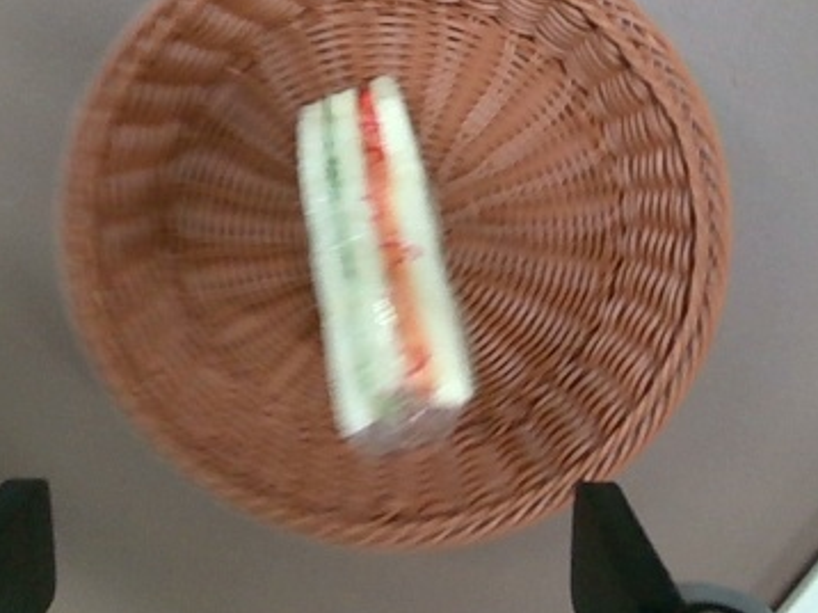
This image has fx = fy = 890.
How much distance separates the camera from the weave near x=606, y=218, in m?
0.425 metres
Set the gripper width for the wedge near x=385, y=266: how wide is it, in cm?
5.3 centimetres
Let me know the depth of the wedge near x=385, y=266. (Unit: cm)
34.7 centimetres
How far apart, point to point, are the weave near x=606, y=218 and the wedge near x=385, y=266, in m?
0.133 metres
